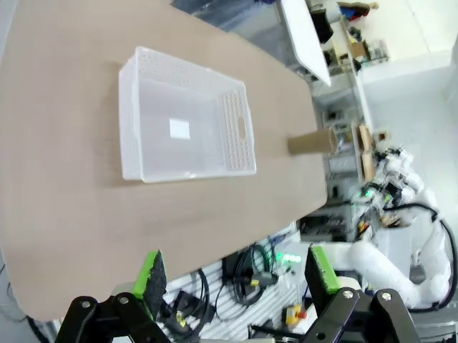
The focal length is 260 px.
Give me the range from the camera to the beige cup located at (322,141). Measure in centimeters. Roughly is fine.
Around 79 cm.
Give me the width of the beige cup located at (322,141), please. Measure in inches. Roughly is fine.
Maybe 3 in.
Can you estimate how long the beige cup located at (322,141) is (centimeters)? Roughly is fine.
It's 17 cm long.
